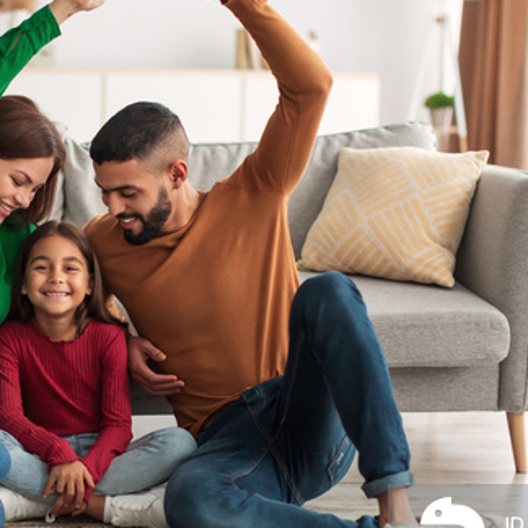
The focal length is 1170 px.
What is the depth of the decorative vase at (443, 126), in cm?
566.4
